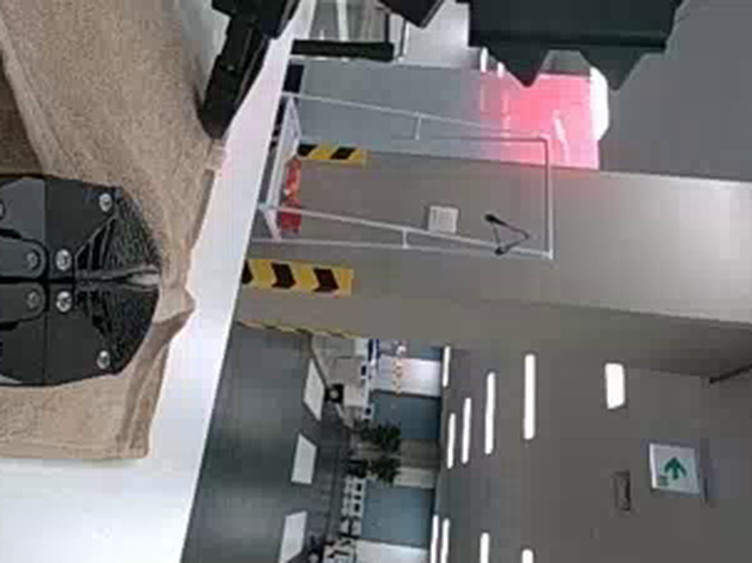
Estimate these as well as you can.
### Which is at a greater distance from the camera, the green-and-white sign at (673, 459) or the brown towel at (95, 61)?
the green-and-white sign

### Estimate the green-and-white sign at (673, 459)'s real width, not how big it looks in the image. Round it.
24cm

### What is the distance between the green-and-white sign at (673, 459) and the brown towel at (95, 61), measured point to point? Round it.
330cm

